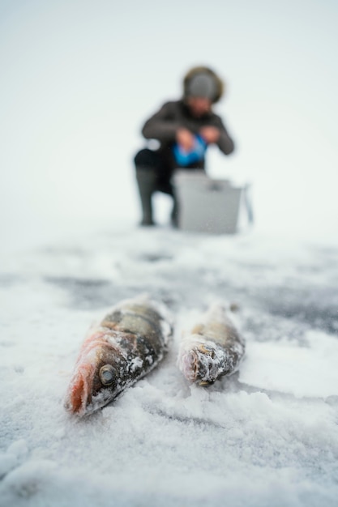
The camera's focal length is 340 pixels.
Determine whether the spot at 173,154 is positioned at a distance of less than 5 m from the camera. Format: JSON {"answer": true}
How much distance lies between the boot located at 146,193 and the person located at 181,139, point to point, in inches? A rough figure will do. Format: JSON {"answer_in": 16}
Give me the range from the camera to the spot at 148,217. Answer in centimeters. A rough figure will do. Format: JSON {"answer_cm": 225}
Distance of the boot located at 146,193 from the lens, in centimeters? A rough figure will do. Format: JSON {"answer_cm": 221}
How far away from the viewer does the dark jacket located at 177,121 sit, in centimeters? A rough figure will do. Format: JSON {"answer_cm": 221}
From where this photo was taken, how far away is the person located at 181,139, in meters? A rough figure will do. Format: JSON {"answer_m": 2.05}
